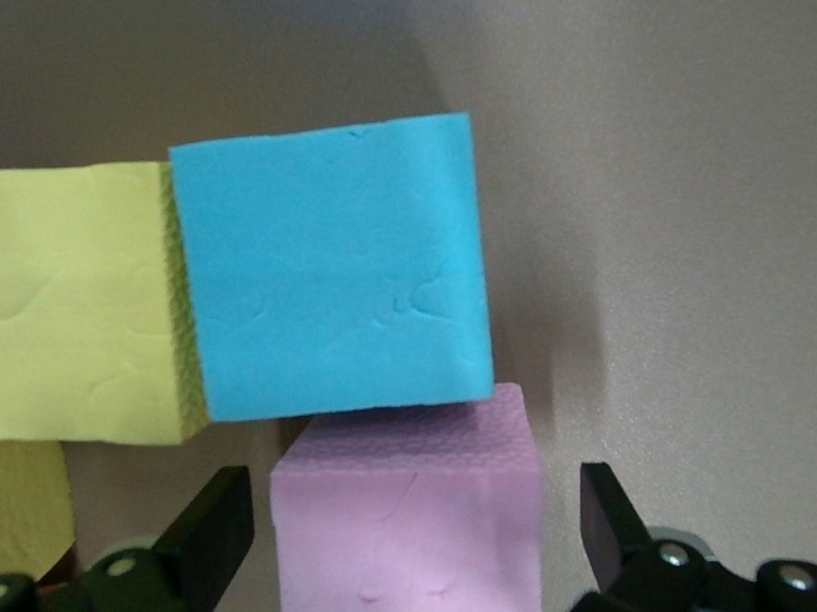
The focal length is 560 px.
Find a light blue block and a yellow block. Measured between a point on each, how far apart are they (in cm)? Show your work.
Light blue block: at (328, 266), depth ≈ 10.9 cm
Yellow block: at (75, 300), depth ≈ 11.2 cm
Gap across the image ≈ 5.2 cm
Depth gap = 11.2 - 10.9 = 0.3 cm
Distance = √(gap across the image² + depth gap²) = √(5.2² + 0.3²) = 5.2 cm
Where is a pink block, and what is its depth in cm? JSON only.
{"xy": [409, 511], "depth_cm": 11.7}
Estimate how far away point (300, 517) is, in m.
0.117
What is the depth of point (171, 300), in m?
0.112
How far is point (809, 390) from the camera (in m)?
0.171
